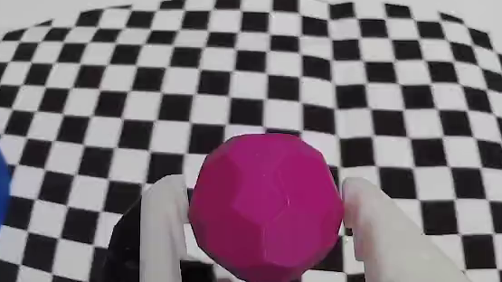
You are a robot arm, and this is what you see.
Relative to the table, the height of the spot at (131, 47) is 0 cm.
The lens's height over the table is 21 cm.
